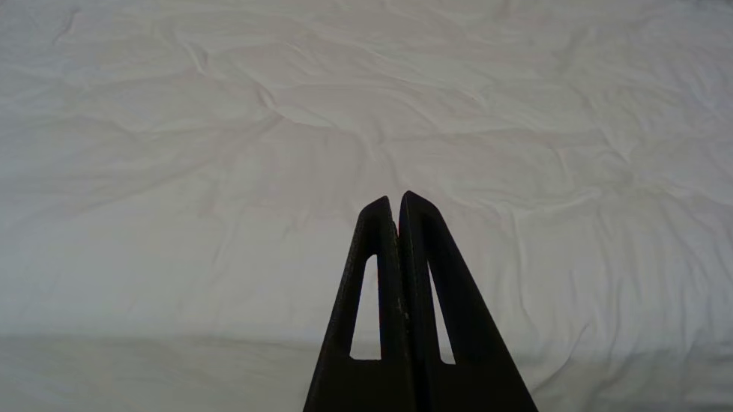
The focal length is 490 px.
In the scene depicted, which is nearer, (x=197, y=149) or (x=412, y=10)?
(x=197, y=149)

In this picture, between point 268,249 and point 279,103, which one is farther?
point 279,103

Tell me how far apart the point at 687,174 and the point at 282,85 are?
1.781 ft

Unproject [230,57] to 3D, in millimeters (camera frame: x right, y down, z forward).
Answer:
(-228, -247, 813)

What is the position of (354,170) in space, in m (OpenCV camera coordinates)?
(-0.015, -0.041, 0.568)

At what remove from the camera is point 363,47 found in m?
0.844

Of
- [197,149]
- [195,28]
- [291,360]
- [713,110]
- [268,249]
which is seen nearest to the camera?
[291,360]

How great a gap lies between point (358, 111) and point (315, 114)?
0.060m

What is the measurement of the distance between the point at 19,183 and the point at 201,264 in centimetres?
27.0

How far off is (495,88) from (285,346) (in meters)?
0.490

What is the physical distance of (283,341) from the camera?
42.8 cm

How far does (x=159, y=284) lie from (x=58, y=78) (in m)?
0.497

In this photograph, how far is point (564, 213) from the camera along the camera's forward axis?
512 mm

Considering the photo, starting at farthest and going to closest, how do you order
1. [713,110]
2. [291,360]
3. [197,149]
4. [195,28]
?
1. [195,28]
2. [713,110]
3. [197,149]
4. [291,360]

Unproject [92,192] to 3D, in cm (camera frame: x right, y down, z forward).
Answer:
(-30.9, -1.5, 53.5)

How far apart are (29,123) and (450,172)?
56.4cm

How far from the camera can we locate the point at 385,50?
83.3cm

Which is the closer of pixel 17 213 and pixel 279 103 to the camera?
pixel 17 213

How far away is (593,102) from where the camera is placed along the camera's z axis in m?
0.684

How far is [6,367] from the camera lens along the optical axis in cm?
46.7

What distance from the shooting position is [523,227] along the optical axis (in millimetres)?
498

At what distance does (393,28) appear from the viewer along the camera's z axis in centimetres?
91.0

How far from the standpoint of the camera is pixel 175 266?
1.517 feet
